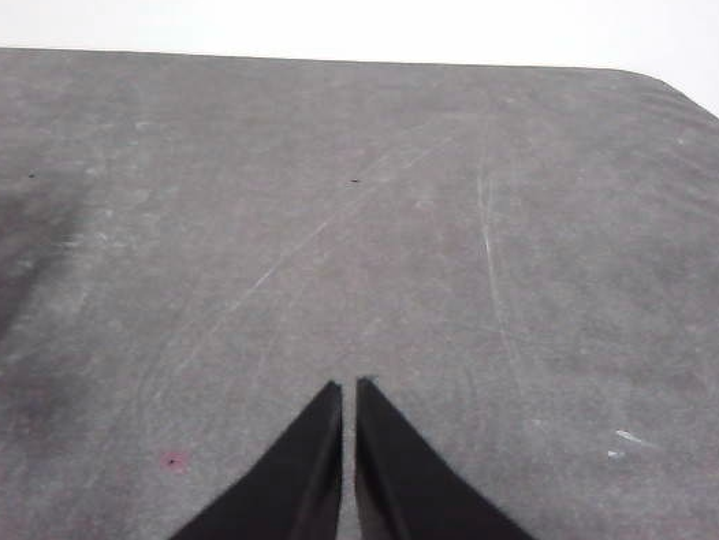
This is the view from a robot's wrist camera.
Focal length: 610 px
Q1. does the spot at (502, 107) exceed 130 centimeters in distance from the camera
Write 1 for yes and 0 for no.
A1. 0

Q2. Distance of the spot at (52, 204) from the lens in cm? Reply in plain English.
A2. Around 39.1 centimeters.

Q3. What distance is the spot at (32, 427) from the camera at in cm? Reply in plain English.
A3. It's 25.2 centimeters away.

Q4. Can you tell how far the spot at (602, 339) is from the camera in cm? Reply in plain English.
A4. Its depth is about 32.6 centimeters.

Q5. Given the spot at (71, 372) and the spot at (491, 533), return the one closer to the camera. Reply in plain English.
A5. The spot at (491, 533) is the nearer one.

Q6. From the spot at (71, 372), how far is the spot at (52, 204) in cm? Reply in plain English.
A6. My estimate is 15.9 centimeters.

Q7. The spot at (587, 52) — depth in cm? Reply in plain English.
A7. It's roughly 70.6 centimeters from the lens.

Q8. Q: distance between the spot at (587, 52) and the spot at (491, 533) in cm? Reply in plain English.
A8. Best guess: 73.3 centimeters.

